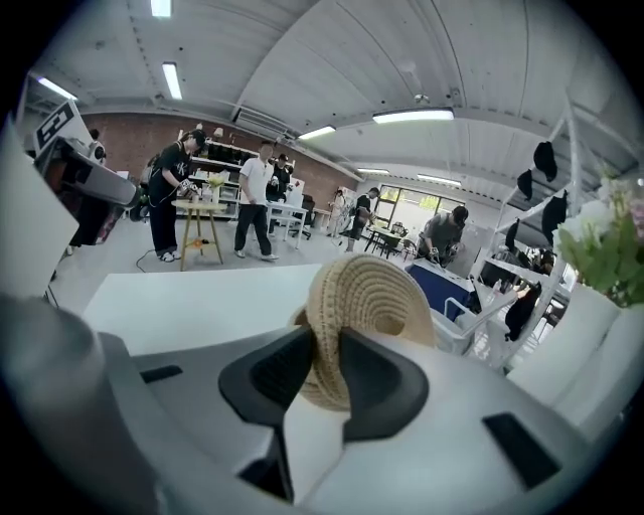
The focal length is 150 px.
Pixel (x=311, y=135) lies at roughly 2964mm from the camera.
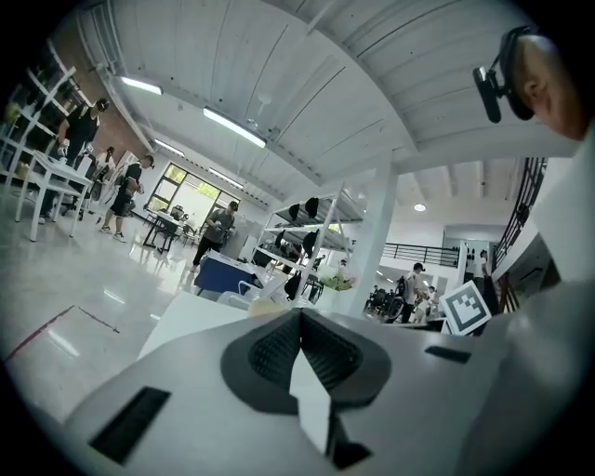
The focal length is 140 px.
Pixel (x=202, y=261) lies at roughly 1517mm from the camera.
